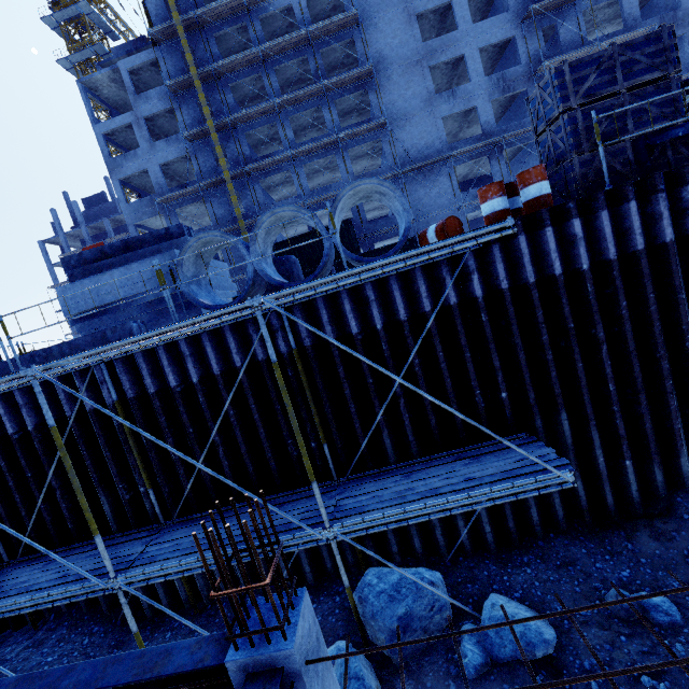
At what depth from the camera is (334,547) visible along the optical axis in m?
5.73

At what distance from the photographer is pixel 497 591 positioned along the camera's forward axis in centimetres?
652

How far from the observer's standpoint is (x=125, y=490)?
7.70m

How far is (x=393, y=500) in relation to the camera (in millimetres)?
6023

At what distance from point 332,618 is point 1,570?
7.62 m

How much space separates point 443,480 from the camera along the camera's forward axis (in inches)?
242

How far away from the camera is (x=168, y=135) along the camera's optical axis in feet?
111

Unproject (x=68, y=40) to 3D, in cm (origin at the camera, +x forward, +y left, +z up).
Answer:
(4144, 3321, 3658)

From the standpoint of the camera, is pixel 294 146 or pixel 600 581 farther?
pixel 294 146

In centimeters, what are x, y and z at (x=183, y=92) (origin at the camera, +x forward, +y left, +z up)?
(2891, 1350, 2118)

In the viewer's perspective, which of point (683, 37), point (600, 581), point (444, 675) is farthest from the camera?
point (683, 37)

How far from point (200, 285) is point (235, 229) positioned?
23977 mm

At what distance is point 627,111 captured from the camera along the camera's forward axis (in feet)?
22.5

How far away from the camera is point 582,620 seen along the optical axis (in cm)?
567

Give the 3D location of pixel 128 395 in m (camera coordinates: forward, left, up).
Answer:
(7.38, 4.63, -1.10)

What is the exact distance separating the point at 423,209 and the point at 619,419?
25.8 meters

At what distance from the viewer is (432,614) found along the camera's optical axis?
226 inches

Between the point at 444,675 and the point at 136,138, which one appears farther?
the point at 136,138

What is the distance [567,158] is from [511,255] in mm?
2708

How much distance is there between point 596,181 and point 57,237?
2890 inches

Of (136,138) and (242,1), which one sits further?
(136,138)

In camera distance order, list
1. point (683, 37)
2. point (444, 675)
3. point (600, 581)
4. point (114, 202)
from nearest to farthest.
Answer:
point (444, 675), point (600, 581), point (683, 37), point (114, 202)

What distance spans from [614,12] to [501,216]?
125 feet
